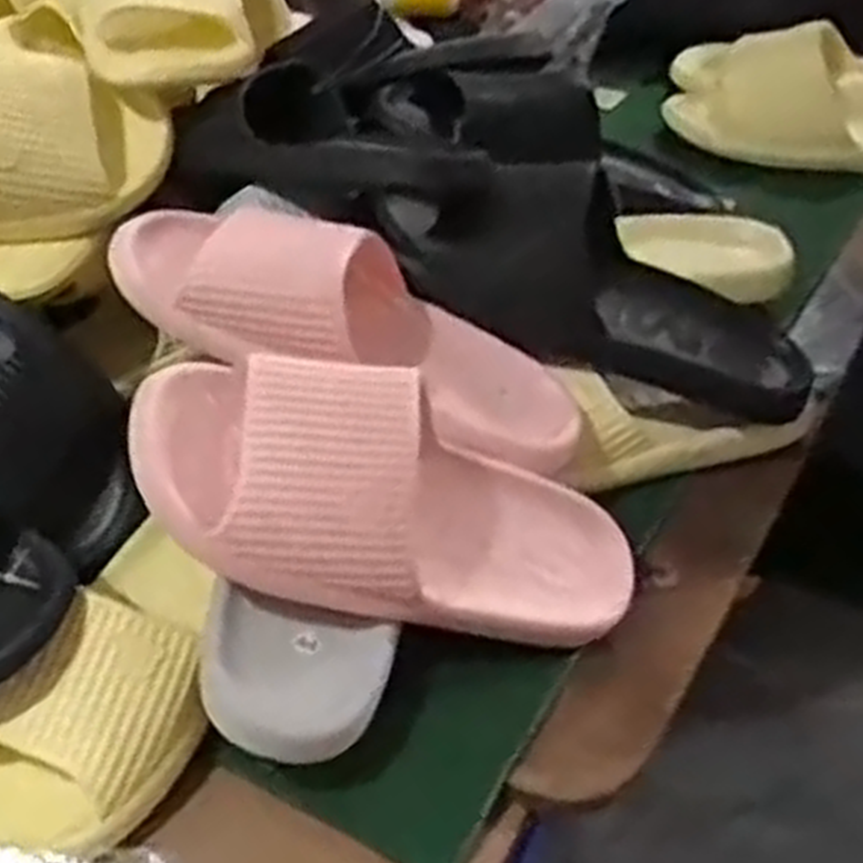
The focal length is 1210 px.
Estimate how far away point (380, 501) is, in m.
0.545
